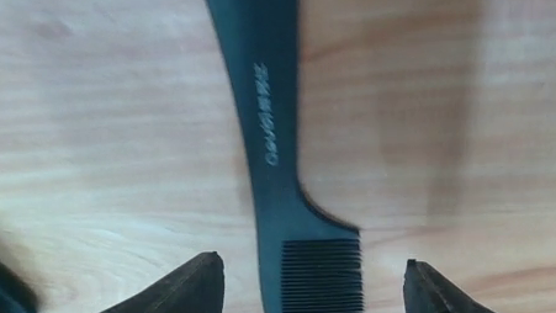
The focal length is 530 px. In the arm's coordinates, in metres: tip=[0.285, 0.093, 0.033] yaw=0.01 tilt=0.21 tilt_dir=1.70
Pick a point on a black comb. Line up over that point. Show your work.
Black comb: at (310, 274)
Where the gripper would land: (315, 221)
Gap right in the image: about -0.003 m
Gap up in the image: about -0.024 m
Image right, in the arm's axes = (cos(yaw), sin(yaw)) = (cos(0.01), sin(0.01)) = (1.000, 0.010)
Image up, in the arm's axes = (-sin(yaw), cos(yaw)) = (-0.010, 1.000)
Move = gap right * image right + gap up * image up = -0.003 * (1.000, 0.010) + (-0.024) * (-0.010, 1.000) = (-0.003, -0.024) m
Goal = tip + move = (0.285, 0.093) + (-0.003, -0.024) = (0.282, 0.069) m
Length of the move = sqrt((-0.003)^2 + (-0.024)^2) = 0.024 m
Lined up to begin with (within 0.02 m)? 0.024 >= 0.02, so no
